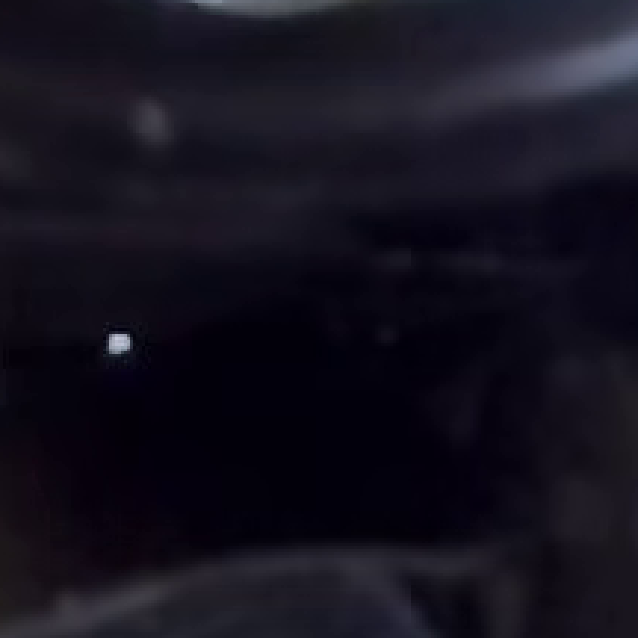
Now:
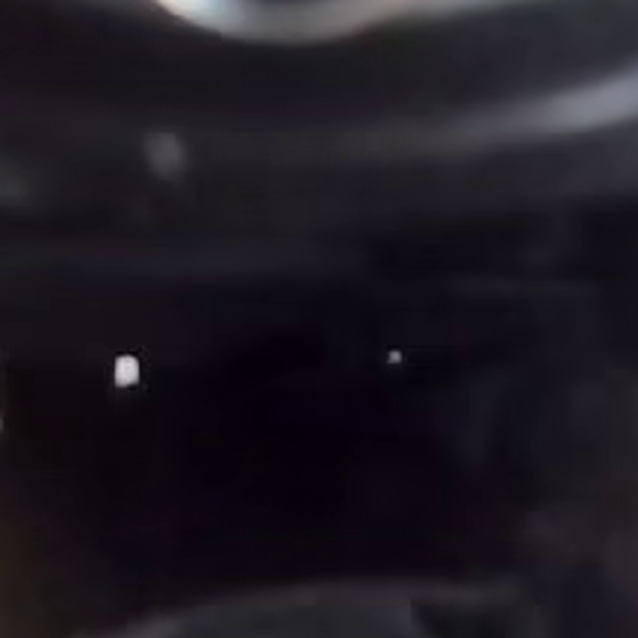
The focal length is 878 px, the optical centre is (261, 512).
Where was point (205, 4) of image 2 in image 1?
moved
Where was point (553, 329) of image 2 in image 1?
moved
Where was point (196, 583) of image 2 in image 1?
moved
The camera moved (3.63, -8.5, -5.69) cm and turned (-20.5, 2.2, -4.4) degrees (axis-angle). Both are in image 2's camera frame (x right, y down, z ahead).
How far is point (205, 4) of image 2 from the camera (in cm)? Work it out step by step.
In image 1: it moved, so can't triangulate
Estimated depth ≈ 5.4 cm
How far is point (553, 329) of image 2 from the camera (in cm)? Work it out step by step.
In image 1: it moved, so can't triangulate
Estimated depth ≈ 7.2 cm
